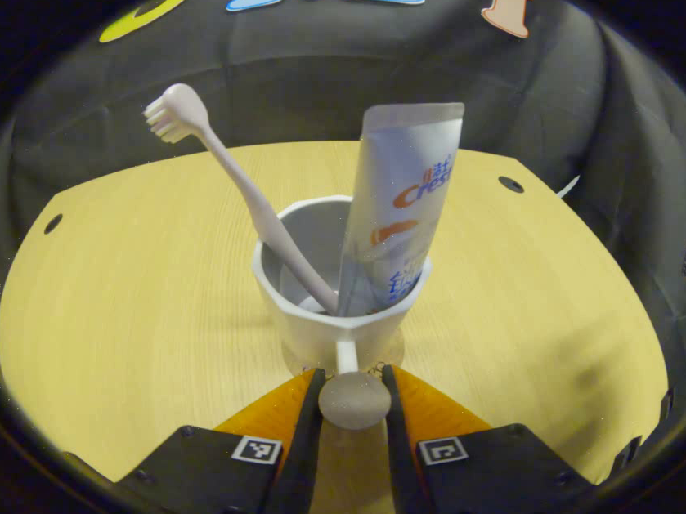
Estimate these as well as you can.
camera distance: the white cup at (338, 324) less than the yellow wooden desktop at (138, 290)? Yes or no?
Yes.

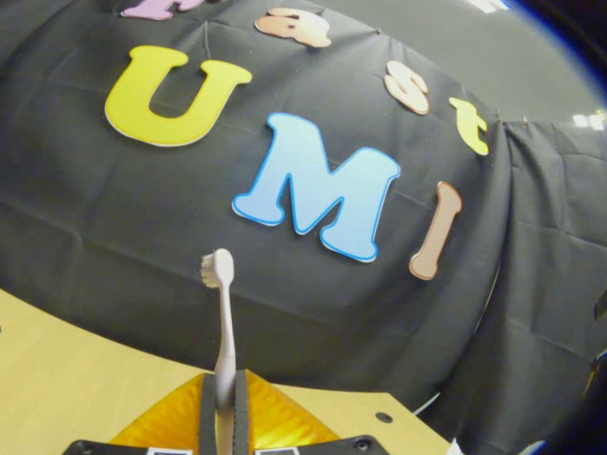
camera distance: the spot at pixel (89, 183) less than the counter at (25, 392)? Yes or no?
No.

